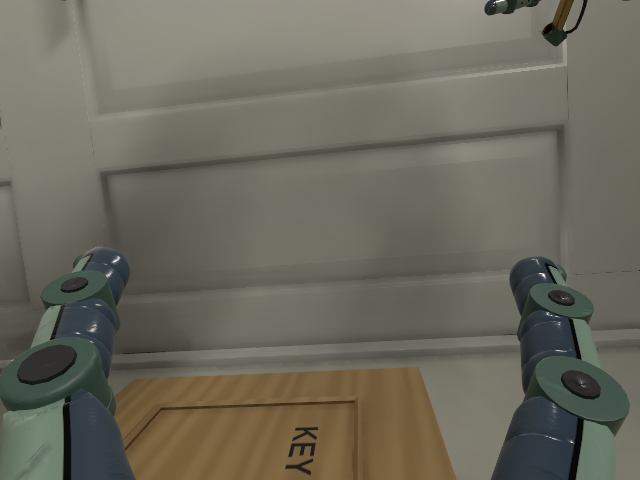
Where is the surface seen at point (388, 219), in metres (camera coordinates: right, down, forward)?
(0.126, -0.038, 0.723)

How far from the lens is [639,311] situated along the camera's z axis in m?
0.692

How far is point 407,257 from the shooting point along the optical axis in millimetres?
727

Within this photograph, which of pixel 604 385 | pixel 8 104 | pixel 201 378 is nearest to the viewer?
pixel 604 385

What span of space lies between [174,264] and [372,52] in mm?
543

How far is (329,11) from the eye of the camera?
2.283 feet

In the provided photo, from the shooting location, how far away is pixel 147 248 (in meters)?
0.775

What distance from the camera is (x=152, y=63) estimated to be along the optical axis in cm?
73.6

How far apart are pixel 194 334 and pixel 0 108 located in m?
0.586

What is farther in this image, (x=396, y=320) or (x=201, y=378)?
(x=396, y=320)

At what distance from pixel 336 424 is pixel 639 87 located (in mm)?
744

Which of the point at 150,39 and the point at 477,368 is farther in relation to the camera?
the point at 150,39

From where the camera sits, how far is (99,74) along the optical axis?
755 mm

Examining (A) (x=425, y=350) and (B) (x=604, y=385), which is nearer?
(B) (x=604, y=385)

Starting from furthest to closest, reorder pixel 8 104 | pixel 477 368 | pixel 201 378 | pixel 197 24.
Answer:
pixel 8 104 → pixel 197 24 → pixel 477 368 → pixel 201 378

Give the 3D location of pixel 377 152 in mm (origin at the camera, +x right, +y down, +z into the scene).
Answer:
(105, -160, 720)

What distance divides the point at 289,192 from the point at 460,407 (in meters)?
0.450

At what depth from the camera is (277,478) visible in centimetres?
25.4

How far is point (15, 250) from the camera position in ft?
2.659

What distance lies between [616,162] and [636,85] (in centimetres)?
12.9

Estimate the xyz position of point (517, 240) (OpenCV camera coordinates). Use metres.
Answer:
(0.354, 0.001, 0.704)

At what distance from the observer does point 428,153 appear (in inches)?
27.91

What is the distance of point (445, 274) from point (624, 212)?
1.042 ft
